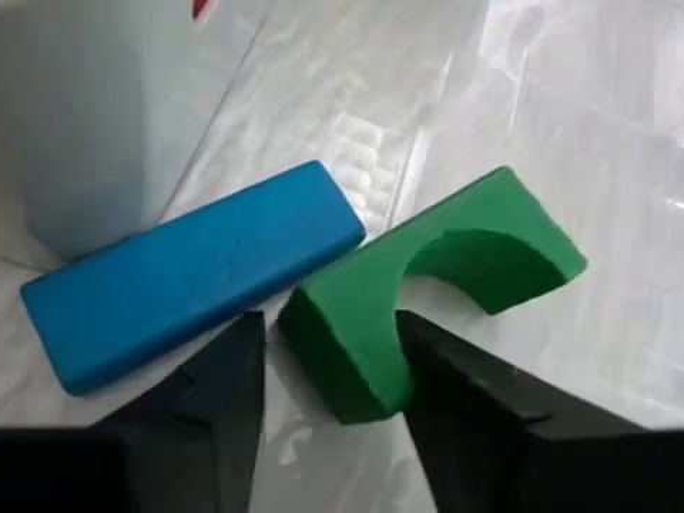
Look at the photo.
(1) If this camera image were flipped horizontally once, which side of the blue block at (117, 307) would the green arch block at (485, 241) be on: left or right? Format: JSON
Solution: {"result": "left"}
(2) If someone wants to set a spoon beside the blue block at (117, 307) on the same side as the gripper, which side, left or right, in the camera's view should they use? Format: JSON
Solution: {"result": "right"}
